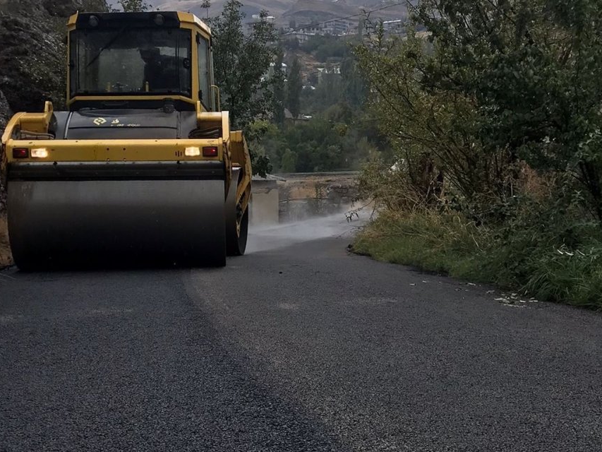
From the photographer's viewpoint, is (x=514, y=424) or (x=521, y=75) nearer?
(x=514, y=424)

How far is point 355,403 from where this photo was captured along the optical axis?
13.3 ft

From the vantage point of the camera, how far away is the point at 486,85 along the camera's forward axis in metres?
8.92

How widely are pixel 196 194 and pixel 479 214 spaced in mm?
3951

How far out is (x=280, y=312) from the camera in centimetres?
646

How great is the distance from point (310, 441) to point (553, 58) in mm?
6358

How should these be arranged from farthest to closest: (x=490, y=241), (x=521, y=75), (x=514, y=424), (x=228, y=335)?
(x=490, y=241) → (x=521, y=75) → (x=228, y=335) → (x=514, y=424)

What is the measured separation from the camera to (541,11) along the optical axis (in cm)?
989

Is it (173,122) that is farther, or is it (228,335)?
(173,122)

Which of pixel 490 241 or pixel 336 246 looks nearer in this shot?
pixel 490 241

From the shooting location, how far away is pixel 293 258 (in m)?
12.4

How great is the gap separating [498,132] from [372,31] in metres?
7.37

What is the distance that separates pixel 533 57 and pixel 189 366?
18.0 ft

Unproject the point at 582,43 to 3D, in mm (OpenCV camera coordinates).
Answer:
(2684, -1741, 8361)

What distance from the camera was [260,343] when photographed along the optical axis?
528cm

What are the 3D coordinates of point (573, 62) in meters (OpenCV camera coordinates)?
(2.74, -1.64, 8.82)

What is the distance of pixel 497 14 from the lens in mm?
10971

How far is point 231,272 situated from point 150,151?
1.58m

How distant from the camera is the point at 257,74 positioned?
73.7ft

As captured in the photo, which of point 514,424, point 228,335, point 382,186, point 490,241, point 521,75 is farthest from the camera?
point 382,186

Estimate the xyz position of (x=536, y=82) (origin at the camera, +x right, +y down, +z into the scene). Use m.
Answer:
(2.27, -1.38, 8.45)

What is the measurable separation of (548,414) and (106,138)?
7168 millimetres

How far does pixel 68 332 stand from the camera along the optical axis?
18.9 feet
